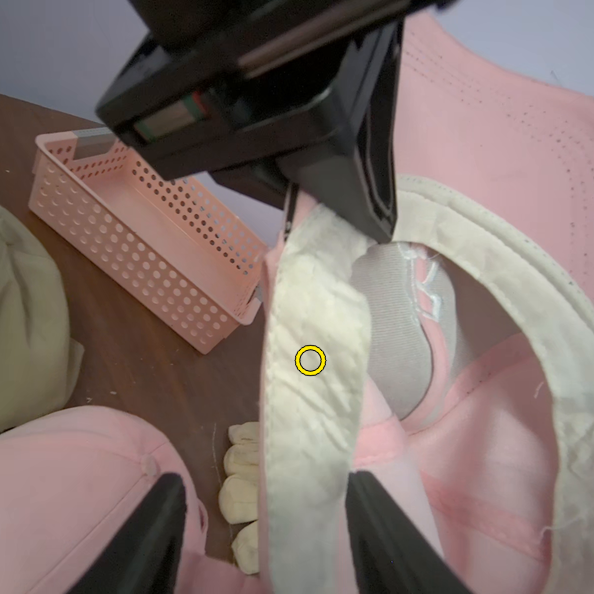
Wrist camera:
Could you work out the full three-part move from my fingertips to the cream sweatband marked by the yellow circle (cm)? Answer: right 1.6 / up 3.2 / forward 1.4
